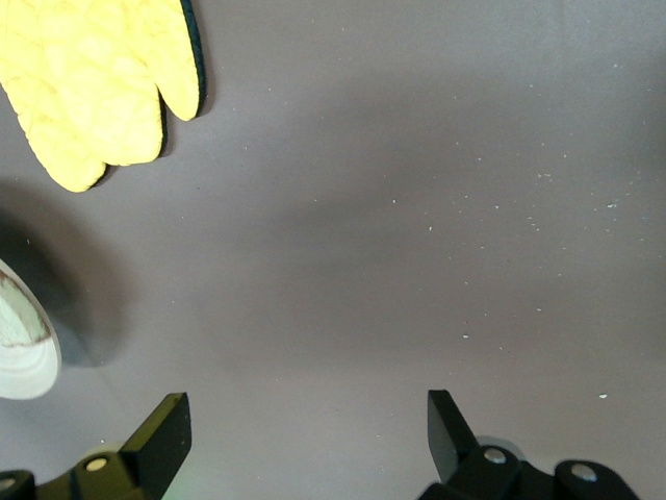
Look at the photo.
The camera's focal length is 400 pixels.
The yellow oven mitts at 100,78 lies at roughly 39cm from the camera.
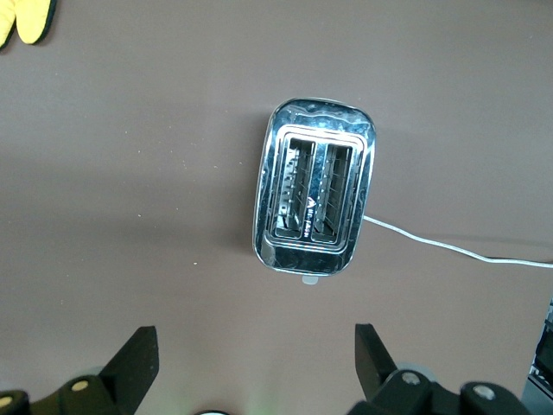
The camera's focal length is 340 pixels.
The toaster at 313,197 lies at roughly 47cm from the camera.
